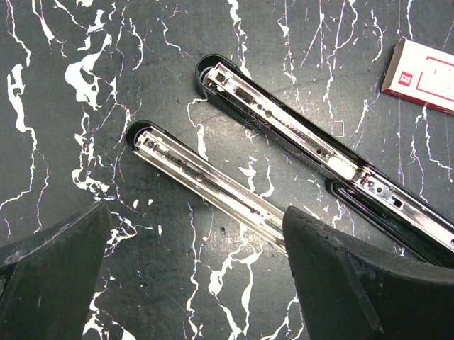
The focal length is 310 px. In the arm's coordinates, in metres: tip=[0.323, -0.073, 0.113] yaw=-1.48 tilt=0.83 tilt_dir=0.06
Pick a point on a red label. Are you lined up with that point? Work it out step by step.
Red label: at (406, 78)
Spot straight below the gripper: (192, 192)
Error right in the image ≈ 0.164 m
Error up in the image ≈ 0.085 m
Image right, in the arm's axes = (cos(yaw), sin(yaw)) = (cos(-1.48), sin(-1.48)) = (0.091, -0.996)
Image up, in the arm's axes = (-sin(yaw), cos(yaw)) = (0.996, 0.091)
Move = error right · image right + error up · image up = 0.164 · (0.091, -0.996) + 0.085 · (0.996, 0.091) = (0.100, -0.156) m
Goal = tip + move = (0.323, -0.073) + (0.100, -0.156) = (0.423, -0.229) m
Distance to move = √(0.100² + (-0.156)²) = 0.185 m
Lined up (within 0.02 m)? 0.185 ≥ 0.02, so no
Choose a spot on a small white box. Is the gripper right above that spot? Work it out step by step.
Small white box: at (435, 79)
Spot straight below the gripper: (192, 192)
Error right in the image ≈ 0.187 m
Error up in the image ≈ 0.084 m
Image right, in the arm's axes = (cos(yaw), sin(yaw)) = (cos(-1.48), sin(-1.48)) = (0.091, -0.996)
Image up, in the arm's axes = (-sin(yaw), cos(yaw)) = (0.996, 0.091)
Move = error right · image right + error up · image up = 0.187 · (0.091, -0.996) + 0.084 · (0.996, 0.091) = (0.101, -0.179) m
Goal = tip + move = (0.323, -0.073) + (0.101, -0.179) = (0.424, -0.252) m
Distance to move = √(0.101² + (-0.179)²) = 0.206 m
Lined up (within 0.02 m)? 0.206 ≥ 0.02, so no
